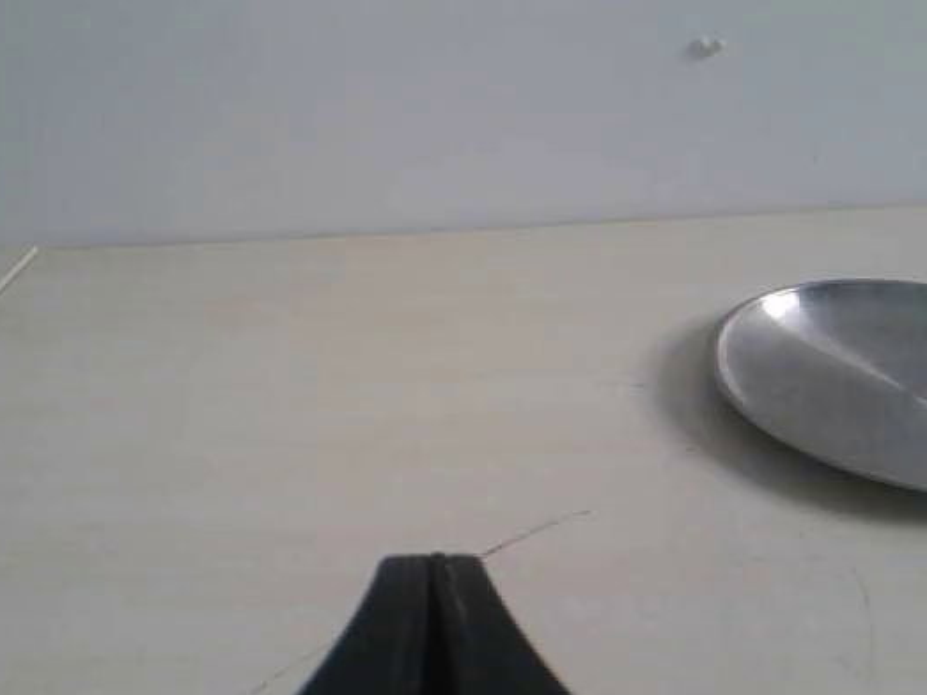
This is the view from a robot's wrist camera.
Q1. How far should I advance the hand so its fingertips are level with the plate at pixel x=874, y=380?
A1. Approximately 343 millimeters

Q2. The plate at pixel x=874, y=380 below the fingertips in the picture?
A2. No

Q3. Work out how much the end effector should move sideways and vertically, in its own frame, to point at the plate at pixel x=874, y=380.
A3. 238 millimeters right; 91 millimeters down

